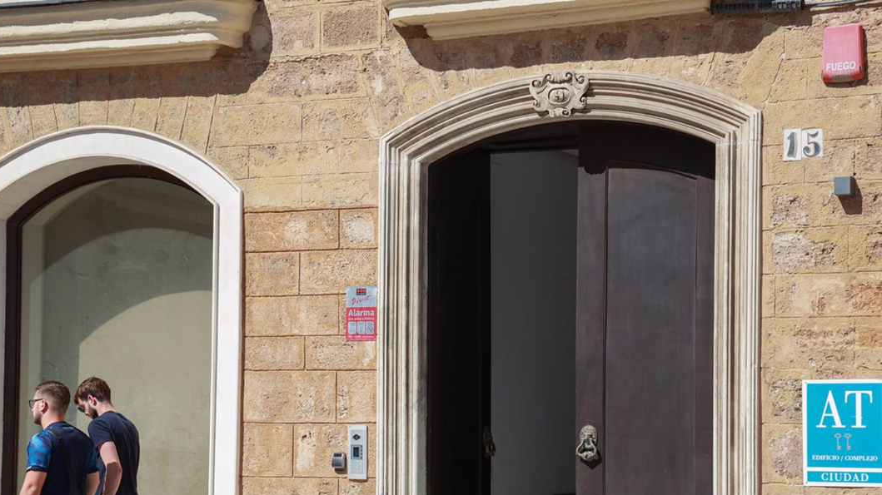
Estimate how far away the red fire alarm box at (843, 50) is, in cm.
711.7
